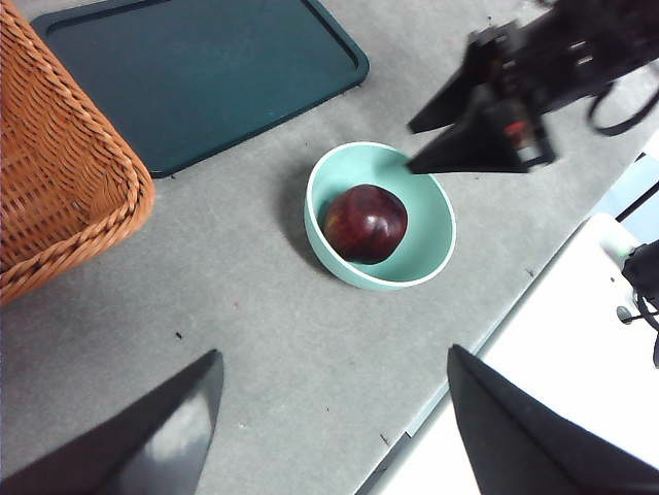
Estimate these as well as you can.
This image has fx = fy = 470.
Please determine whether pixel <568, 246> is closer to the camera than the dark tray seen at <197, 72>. No.
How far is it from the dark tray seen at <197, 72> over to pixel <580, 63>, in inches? Around 11.5 in.
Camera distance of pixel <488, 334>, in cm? The depth is 40.7 cm.
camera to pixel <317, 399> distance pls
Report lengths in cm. About 32.6 cm from the camera.
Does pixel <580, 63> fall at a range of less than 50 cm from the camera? Yes.
